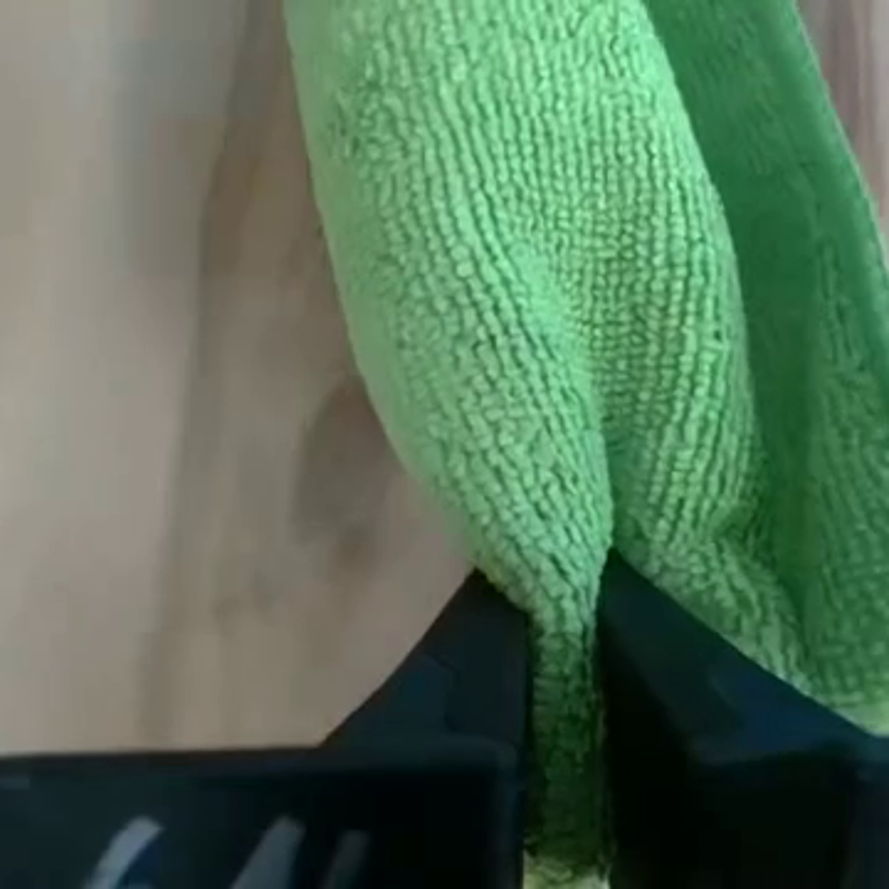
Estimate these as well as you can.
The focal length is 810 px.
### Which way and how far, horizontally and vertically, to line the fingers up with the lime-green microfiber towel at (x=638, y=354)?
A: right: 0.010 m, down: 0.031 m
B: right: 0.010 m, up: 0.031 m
B

